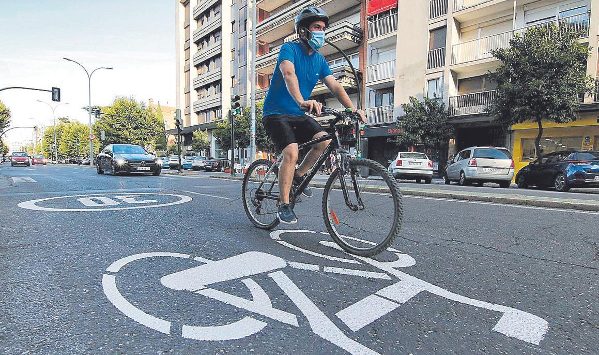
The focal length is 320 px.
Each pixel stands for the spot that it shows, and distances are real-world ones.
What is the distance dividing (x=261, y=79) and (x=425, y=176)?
25.9 metres

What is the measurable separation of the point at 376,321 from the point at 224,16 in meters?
43.9

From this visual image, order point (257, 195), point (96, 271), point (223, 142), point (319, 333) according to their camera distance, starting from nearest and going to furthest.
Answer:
point (319, 333), point (96, 271), point (257, 195), point (223, 142)

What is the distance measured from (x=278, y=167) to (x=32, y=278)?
83.1 inches

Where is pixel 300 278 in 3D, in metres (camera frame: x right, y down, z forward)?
(0.00, 0.66, 2.10)

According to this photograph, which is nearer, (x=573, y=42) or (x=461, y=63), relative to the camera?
(x=573, y=42)

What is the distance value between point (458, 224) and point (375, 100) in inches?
895

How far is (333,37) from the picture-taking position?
25.6 m

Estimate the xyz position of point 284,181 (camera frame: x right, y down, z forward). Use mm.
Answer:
(-150, 44, 3226)

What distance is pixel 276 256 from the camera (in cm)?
255

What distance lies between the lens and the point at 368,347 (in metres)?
1.36

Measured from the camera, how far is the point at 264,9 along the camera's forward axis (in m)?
34.6

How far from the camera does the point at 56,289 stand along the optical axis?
191 centimetres

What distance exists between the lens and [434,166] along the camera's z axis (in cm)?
2098

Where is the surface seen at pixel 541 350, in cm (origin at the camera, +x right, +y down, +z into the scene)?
(102, 73, 136)

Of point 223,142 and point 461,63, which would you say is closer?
point 461,63

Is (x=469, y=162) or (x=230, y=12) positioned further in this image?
(x=230, y=12)

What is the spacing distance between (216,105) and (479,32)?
1157 inches

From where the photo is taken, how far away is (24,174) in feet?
48.2

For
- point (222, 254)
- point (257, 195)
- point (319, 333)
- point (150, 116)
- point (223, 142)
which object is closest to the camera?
point (319, 333)

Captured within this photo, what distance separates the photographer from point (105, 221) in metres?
3.91

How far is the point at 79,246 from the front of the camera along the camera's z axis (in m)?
2.82

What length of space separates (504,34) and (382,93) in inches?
338
